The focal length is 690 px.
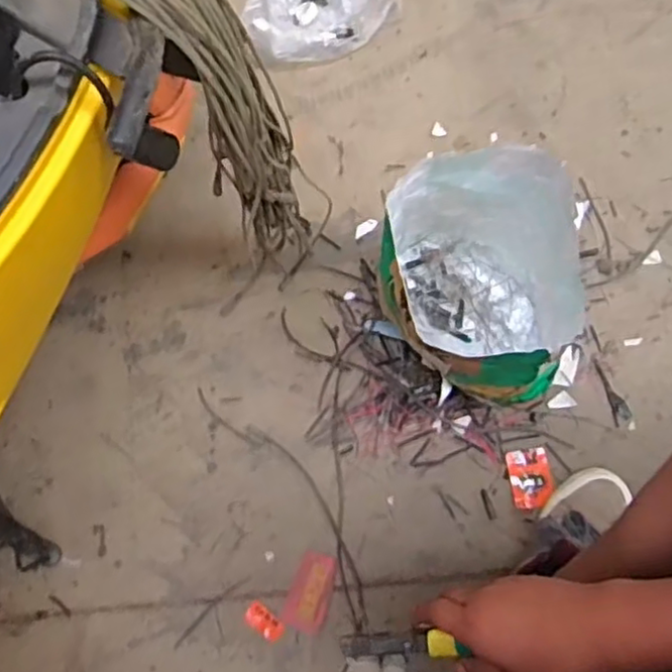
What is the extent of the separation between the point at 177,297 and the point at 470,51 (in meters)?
0.555

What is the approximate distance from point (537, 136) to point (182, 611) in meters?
0.786

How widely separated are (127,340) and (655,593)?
0.717 metres

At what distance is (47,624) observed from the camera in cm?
83.4

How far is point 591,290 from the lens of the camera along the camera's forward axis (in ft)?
3.038

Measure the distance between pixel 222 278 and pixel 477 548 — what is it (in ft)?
1.588

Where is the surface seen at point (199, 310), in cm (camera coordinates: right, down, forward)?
(-18.7, -3.5, 94.9)

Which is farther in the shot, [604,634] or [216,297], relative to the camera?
[216,297]

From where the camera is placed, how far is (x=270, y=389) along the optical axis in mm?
912

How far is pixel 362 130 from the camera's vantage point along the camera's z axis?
1.008 m

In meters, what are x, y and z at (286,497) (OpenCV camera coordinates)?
(-0.063, 0.203, 0.870)

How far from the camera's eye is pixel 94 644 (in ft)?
2.711

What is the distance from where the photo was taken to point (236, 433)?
901 millimetres

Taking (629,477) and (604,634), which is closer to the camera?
(604,634)

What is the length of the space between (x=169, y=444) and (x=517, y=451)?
0.444 m

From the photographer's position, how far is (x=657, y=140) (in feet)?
3.225

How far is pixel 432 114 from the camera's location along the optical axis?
1.002 m

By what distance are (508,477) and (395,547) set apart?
0.540 feet

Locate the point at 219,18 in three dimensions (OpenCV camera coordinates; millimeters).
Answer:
(-83, -225, 491)

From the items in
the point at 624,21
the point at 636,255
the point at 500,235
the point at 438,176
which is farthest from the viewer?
the point at 624,21

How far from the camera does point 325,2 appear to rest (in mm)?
1067

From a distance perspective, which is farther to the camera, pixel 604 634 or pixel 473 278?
pixel 473 278

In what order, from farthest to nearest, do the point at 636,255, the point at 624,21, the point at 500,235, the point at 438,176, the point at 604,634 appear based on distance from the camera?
the point at 624,21, the point at 636,255, the point at 500,235, the point at 438,176, the point at 604,634
